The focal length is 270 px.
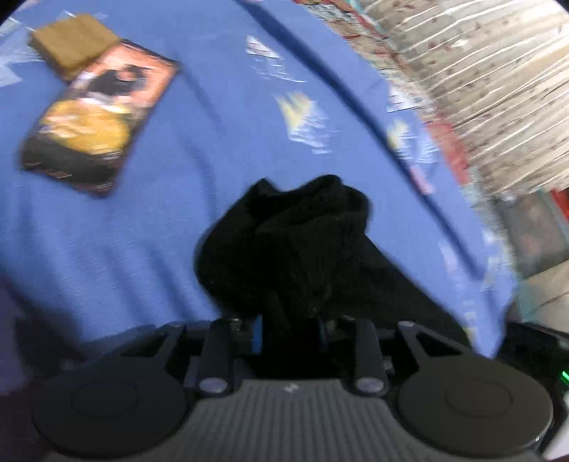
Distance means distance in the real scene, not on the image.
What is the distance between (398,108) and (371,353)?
0.618 m

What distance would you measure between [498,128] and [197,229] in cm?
152.7

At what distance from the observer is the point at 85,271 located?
99 millimetres

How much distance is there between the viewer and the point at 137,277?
4.41 inches

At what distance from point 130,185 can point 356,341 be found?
0.462 feet

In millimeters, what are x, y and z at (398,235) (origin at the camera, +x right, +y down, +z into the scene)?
(165, -12, 381)

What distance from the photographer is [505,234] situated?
1002 millimetres

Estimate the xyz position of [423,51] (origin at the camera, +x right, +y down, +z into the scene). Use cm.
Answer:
(62.6, -90.7, 88.7)

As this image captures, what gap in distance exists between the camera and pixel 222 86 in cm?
22.0

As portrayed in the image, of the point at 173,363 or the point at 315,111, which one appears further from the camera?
the point at 315,111

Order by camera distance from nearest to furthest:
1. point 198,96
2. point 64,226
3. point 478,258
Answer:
point 64,226 < point 198,96 < point 478,258

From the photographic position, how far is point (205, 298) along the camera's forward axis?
0.130 m

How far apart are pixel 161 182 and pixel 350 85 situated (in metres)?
0.464

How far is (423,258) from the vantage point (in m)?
0.421

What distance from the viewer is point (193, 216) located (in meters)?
0.148

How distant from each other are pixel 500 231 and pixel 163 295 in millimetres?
1194

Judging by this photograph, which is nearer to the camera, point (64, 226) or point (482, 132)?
point (64, 226)

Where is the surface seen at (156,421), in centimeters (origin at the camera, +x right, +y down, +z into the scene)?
(-3.0, 4.0, 4.3)

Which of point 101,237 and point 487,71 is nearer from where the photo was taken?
point 101,237

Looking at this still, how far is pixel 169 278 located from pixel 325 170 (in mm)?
221

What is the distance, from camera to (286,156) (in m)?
0.244

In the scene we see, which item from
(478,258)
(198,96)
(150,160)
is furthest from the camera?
(478,258)

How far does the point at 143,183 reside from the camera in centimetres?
13.6
